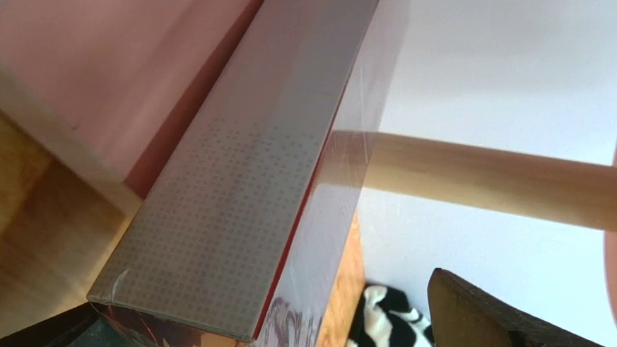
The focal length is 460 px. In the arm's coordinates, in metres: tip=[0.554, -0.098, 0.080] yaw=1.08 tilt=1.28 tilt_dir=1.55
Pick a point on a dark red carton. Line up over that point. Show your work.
Dark red carton: at (266, 165)
Going straight down, the gripper lands at: (298, 280)
Error right in the picture ≈ -0.020 m
Error up in the picture ≈ 0.045 m
Picture right, in the arm's axes = (cos(yaw), sin(yaw)) = (cos(1.08), sin(1.08)) = (0.471, 0.882)
Picture up, in the arm's axes = (-sin(yaw), cos(yaw)) = (-0.882, 0.471)
Move = error right × picture right + error up × picture up = -0.020 × (0.471, 0.882) + 0.045 × (-0.882, 0.471) = (-0.049, 0.004) m
New position = tip + move = (0.554, -0.098) + (-0.049, 0.004) = (0.505, -0.094) m
Length of the move = √((-0.049)² + 0.004²) = 0.049 m
Lined up before moving (within 0.02 m)? 0.049 ≥ 0.02, so no
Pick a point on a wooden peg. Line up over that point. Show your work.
Wooden peg: at (500, 180)
Going straight down, the gripper lands at: (298, 280)
Error right in the picture ≈ 0.100 m
Error up in the picture ≈ 0.010 m
Picture right, in the arm's axes = (cos(yaw), sin(yaw)) = (cos(1.08), sin(1.08)) = (0.471, 0.882)
Picture up, in the arm's axes = (-sin(yaw), cos(yaw)) = (-0.882, 0.471)
Move = error right × picture right + error up × picture up = 0.100 × (0.471, 0.882) + 0.010 × (-0.882, 0.471) = (0.038, 0.093) m
New position = tip + move = (0.554, -0.098) + (0.038, 0.093) = (0.592, -0.005) m
Length of the move = √(0.038² + 0.093²) = 0.100 m
Lined up before moving (within 0.02 m)? 0.100 ≥ 0.02, so no
